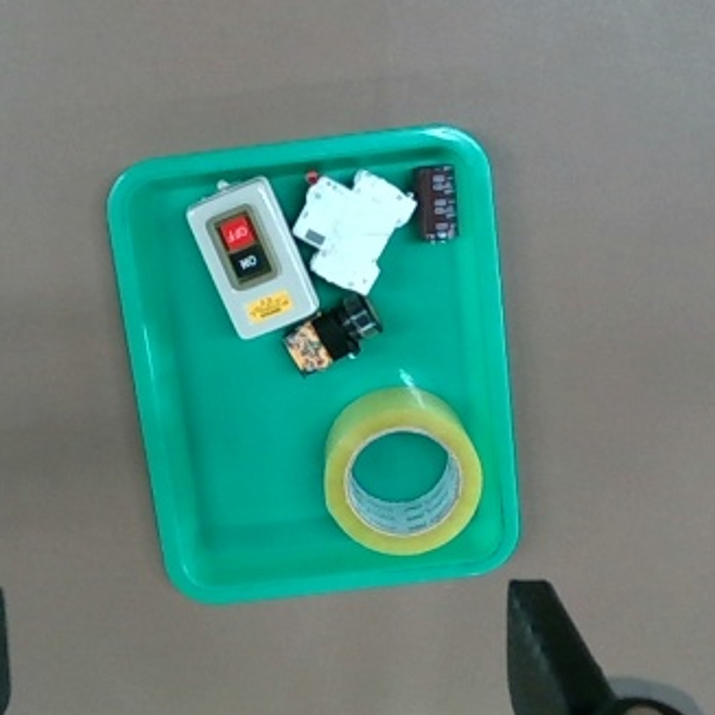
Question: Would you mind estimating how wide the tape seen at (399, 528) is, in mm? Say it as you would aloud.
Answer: One hundred seven millimetres

